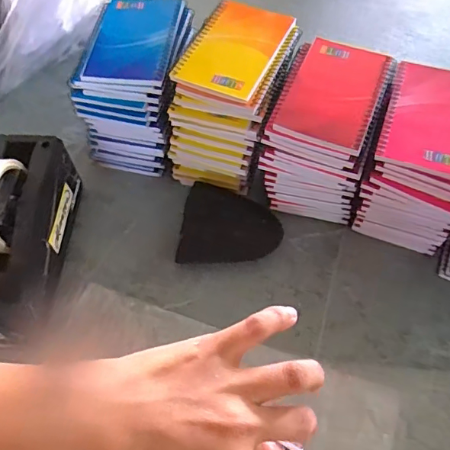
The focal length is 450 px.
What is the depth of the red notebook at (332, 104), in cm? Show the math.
Edge pixels: (348, 44), (310, 142)
Real size ≈ 10.0 cm
Size in pixels = √((348 − 310)² + (142 − 44)²) = 105 px
Distance = focal length × real size / size in pixels = 450 × 10.0 / 105 = 42.9 cm
